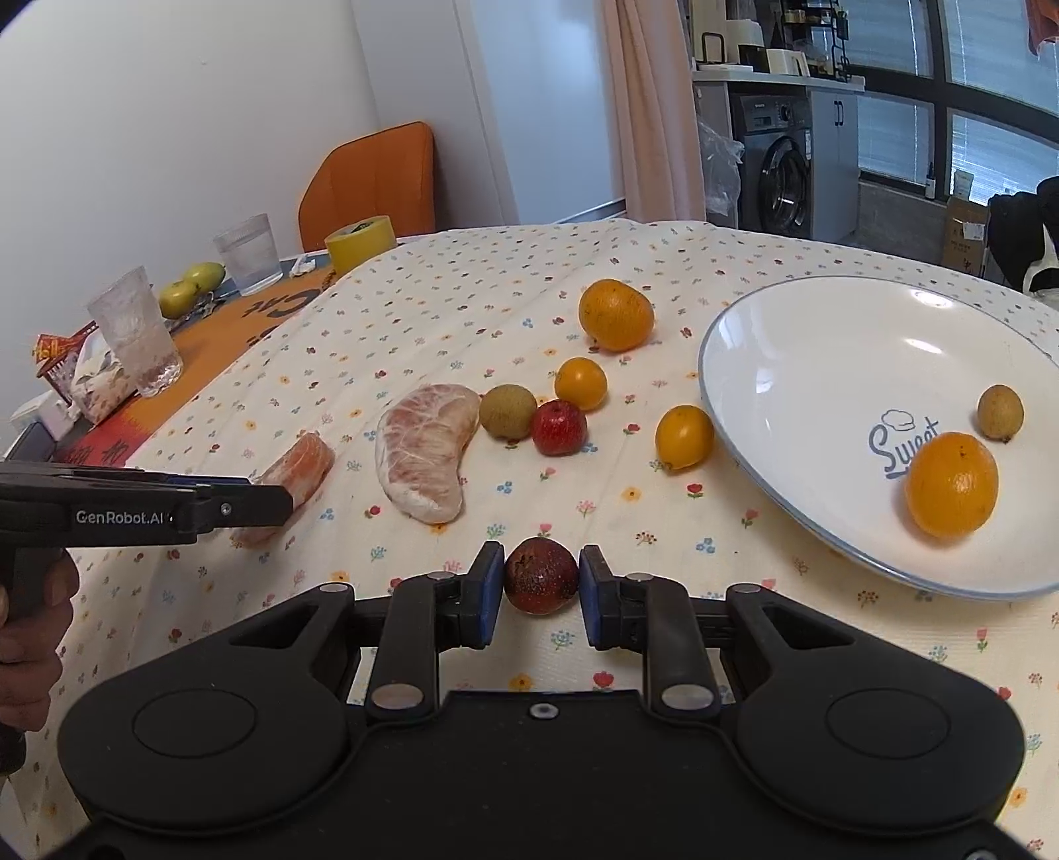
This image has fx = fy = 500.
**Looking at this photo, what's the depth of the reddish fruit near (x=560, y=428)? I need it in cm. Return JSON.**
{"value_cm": 22}

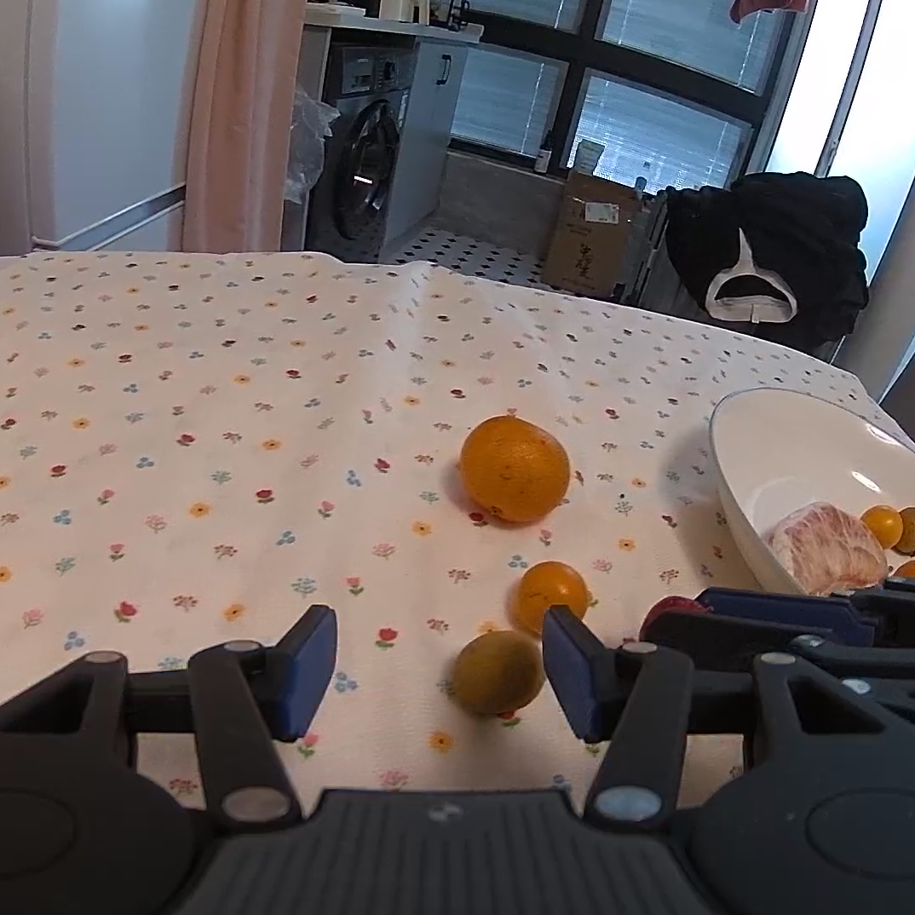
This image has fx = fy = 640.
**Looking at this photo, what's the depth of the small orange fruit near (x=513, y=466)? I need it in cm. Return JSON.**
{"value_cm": 24}

